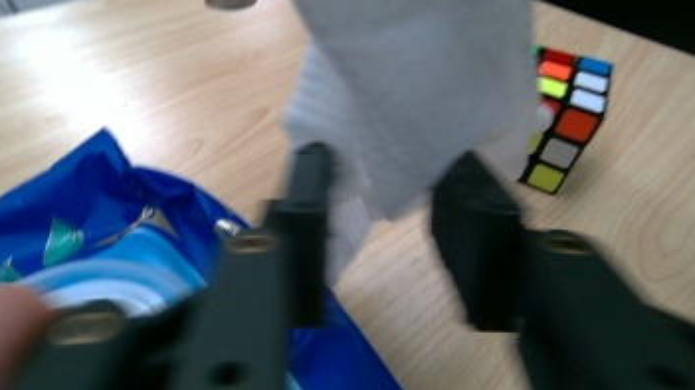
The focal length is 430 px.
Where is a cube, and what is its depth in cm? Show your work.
Position in the image: (573, 76)
Edge pixels: (558, 190), (574, 56)
Size in pixels = sqrt((574 - 558)^2 + (190 - 56)^2) = 135 px
Real size: about 7.4 cm
Depth = focal length * real size / size in pixels = 430 * 7.4 / 135 = 23.6 cm
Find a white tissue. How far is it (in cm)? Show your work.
Position in the image: (416, 94)
Edge pixels: (290, 106), (535, 106)
Size in pixels = 535 - 290 = 245 px
Real size: about 6.3 cm
Depth = focal length * real size / size in pixels = 430 * 6.3 / 245 = 11.1 cm
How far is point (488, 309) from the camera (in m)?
0.08
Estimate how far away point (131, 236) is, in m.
0.17
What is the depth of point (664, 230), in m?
0.23
